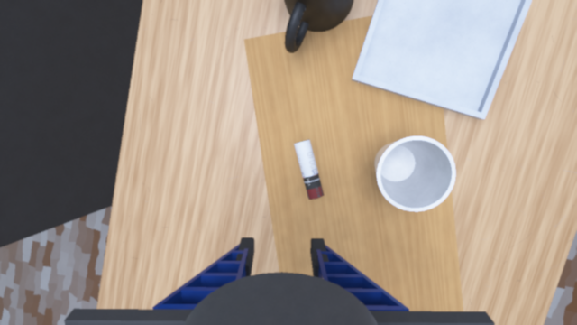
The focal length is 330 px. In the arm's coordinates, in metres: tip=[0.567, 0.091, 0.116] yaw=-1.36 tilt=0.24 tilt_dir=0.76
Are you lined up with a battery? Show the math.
Battery: pixel (308, 169)
Going straight down, the gripper lands at: (306, 178)
Offset right in the image ≈ 0.002 m
Offset up in the image ≈ 0.011 m
Image right, in the arm's axes = (cos(yaw), sin(yaw)) = (cos(-1.36), sin(-1.36)) = (0.209, -0.978)
Image up, in the arm's axes = (-sin(yaw), cos(yaw)) = (0.978, 0.209)
Move = offset right * image right + offset up * image up = 0.002 * (0.209, -0.978) + 0.011 * (0.978, 0.209) = (0.011, 0.000) m
Goal = tip + move = (0.567, 0.091) + (0.011, 0.000) = (0.578, 0.091) m
Distance to move = sqrt(0.011^2 + 0.000^2) = 0.011 m
Lined up (within 0.02 m)? 0.011 < 0.02, so yes
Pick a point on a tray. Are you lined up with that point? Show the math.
Tray: pixel (441, 51)
Going straight down, the gripper lands at: (306, 178)
Offset right in the image ≈ 0.139 m
Offset up in the image ≈ 0.138 m
Image right, in the arm's axes = (cos(yaw), sin(yaw)) = (cos(-1.36), sin(-1.36)) = (0.209, -0.978)
Image up, in the arm's axes = (-sin(yaw), cos(yaw)) = (0.978, 0.209)
Move = offset right * image right + offset up * image up = 0.139 * (0.209, -0.978) + 0.138 * (0.978, 0.209) = (0.164, -0.107) m
Goal = tip + move = (0.567, 0.091) + (0.164, -0.107) = (0.731, -0.016) m
Distance to move = sqrt(0.164^2 + (-0.107)^2) = 0.196 m
Lined up (within 0.02 m)? 0.196 >= 0.02, so no
